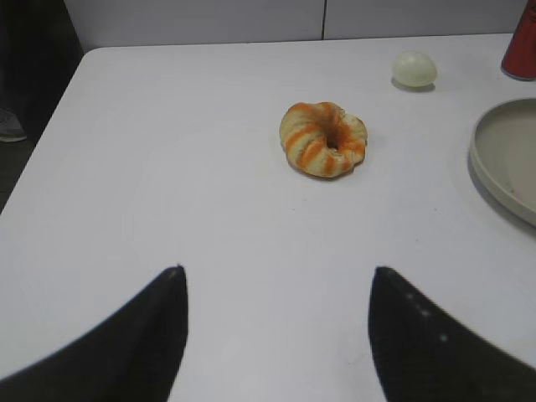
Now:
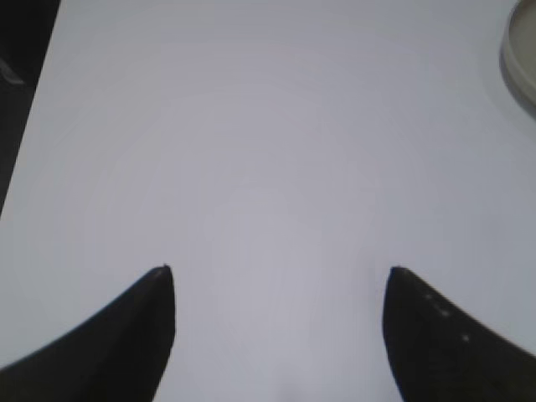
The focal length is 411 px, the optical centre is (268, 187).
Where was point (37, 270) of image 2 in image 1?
[17, 304]
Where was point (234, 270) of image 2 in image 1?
[216, 320]
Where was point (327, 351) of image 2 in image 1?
out of view
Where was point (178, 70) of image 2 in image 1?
[183, 127]
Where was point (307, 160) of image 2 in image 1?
[297, 219]
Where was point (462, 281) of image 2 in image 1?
hidden
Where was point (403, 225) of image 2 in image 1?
hidden
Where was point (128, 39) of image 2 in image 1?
[139, 96]
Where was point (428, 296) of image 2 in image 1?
on the gripper
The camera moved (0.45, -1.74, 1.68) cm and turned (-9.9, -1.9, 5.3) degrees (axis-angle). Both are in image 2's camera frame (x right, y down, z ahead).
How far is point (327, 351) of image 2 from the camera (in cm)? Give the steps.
In image 1: out of view, so can't triangulate
Estimated depth ≈ 31.1 cm
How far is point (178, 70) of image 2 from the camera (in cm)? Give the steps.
In image 1: (183, 127)
Lens distortion: small
With the camera's turn undone = (183, 127) rotated by (9.9, 1.9, -5.3) degrees = (185, 61)
Shift in y = 61 - 70 = -9 px, too small to triangulate
Estimated depth ≈ 49.9 cm
